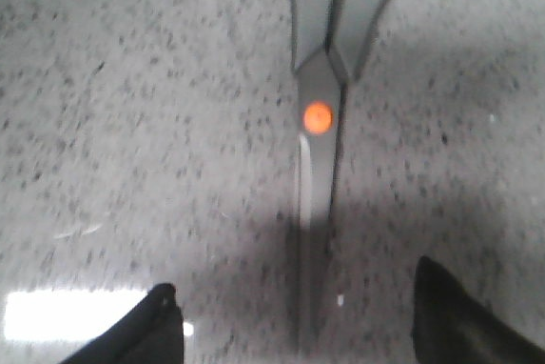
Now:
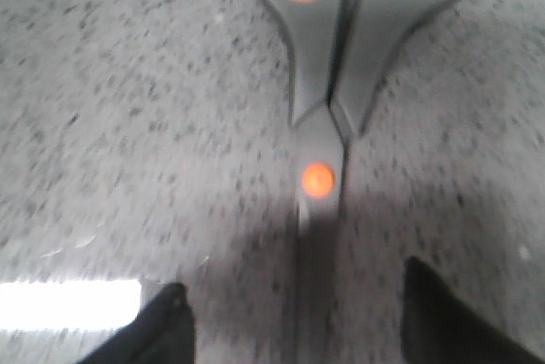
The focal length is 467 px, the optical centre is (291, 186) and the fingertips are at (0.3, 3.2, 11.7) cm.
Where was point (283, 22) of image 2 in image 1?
out of view
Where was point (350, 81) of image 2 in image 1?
[346, 29]
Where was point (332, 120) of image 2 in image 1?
[330, 63]
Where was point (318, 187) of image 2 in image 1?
[318, 124]
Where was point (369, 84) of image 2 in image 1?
[362, 30]
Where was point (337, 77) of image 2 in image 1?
[334, 25]
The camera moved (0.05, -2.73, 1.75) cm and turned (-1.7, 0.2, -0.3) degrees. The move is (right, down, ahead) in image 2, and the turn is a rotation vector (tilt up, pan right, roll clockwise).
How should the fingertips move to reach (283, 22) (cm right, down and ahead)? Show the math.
In image 1: out of view, so can't triangulate
Estimated depth: about 14.8 cm
Right of the camera = (x - centre x) * depth / focal length = (283 - 291) * 14.8 / 467 = -0.3 cm
Down from the camera = (y - centre y) * depth / focal length = (22 - 186) * 14.8 / 467 = -5.2 cm
Offset = (right, down, depth) - fingertips = (-0.3, -5.2, 14.8) - (0.3, 3.2, 11.7) = (-0.6, -8.4, 3.1) cm
Between the fingers? no
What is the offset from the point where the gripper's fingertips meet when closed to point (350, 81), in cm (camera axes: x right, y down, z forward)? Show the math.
In image 1: (346, 29)
Lens distortion: small
Corrected for the turn = (346, 29) rotated by (1.7, -0.2, 0.3) degrees = (346, 14)
Disparity in y = 14 - 81 = -67 px
Pixels from centre = 14 - 186 = -172 px
Depth = (focal length * move down - pixels from centre * move ahead) / disparity = (467 * (-2.73) - (-172) * 1.75) / (-67) = (-1274.91 - (-301)) / (-67) = -973.91 / (-67) = 14.5 cm
Right of the camera = (x - centre x) * depth / focal length = (350 - 291) * 14.5 / 467 = 1.8 cm
Down from the camera = (y - centre y) * depth / focal length = (81 - 186) * 14.5 / 467 = -3.3 cm
Offset = (right, down, depth) - fingertips = (1.8, -3.3, 14.5) - (0.3, 3.2, 11.7) = (1.5, -6.5, 2.8) cm
Between the fingers? no
